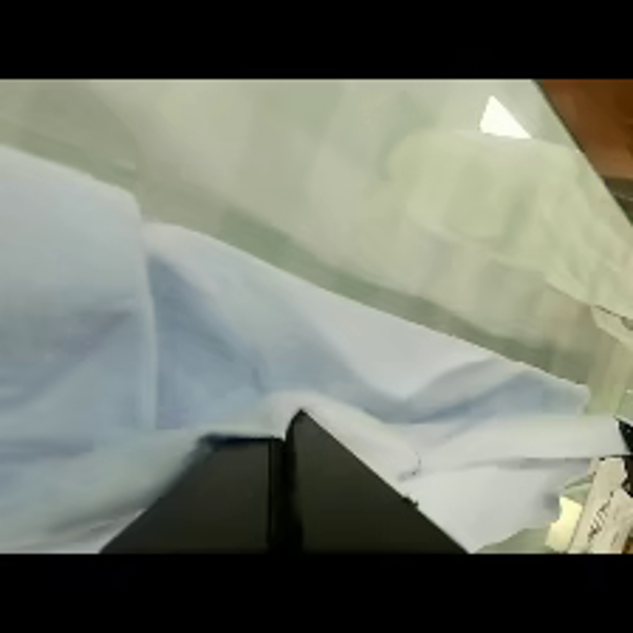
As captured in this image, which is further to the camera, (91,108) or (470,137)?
(470,137)

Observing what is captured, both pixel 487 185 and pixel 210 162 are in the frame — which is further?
pixel 487 185

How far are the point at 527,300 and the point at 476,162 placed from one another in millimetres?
145

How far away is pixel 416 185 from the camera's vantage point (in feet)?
1.089

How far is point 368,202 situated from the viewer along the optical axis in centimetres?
30.6

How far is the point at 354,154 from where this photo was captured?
28.8cm

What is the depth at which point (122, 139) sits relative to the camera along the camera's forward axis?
0.204 m

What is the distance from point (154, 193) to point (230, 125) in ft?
0.123

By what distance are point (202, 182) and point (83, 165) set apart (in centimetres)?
4.5

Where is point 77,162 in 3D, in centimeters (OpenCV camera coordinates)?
(-6.2, -4.8, 19.5)

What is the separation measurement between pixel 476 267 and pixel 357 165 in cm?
14.3

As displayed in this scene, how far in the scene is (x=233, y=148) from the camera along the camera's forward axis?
23.5 centimetres

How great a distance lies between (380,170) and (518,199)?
0.155 m

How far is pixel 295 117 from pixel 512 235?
22.4 cm

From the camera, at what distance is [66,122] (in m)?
0.189

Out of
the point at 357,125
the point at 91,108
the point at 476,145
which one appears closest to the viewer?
the point at 91,108

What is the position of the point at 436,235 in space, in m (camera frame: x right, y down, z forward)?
(0.075, -0.049, 0.360)

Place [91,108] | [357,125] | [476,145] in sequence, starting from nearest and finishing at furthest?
[91,108]
[357,125]
[476,145]

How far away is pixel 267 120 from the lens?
0.798ft

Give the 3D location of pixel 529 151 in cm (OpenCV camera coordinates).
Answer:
(14.3, -10.8, 41.5)

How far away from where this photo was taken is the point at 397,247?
13.13 inches

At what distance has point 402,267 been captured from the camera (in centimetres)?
34.3
